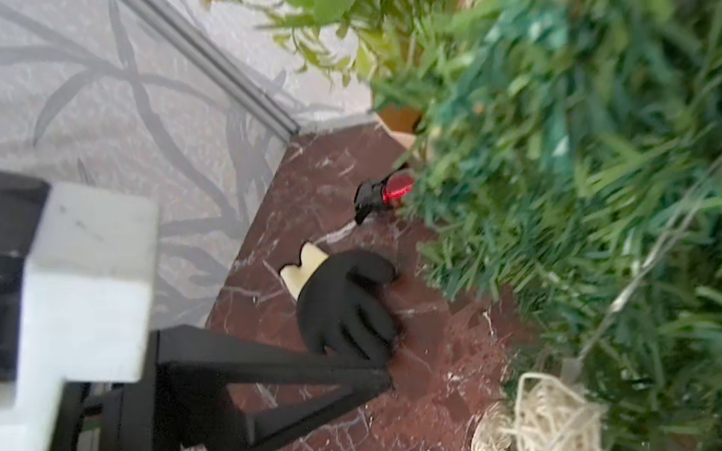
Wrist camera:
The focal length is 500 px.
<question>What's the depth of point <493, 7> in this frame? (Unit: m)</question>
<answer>0.101 m.</answer>
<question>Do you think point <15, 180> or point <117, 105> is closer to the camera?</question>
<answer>Point <15, 180>.</answer>
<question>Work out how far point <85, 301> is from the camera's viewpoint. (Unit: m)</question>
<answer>0.108 m.</answer>
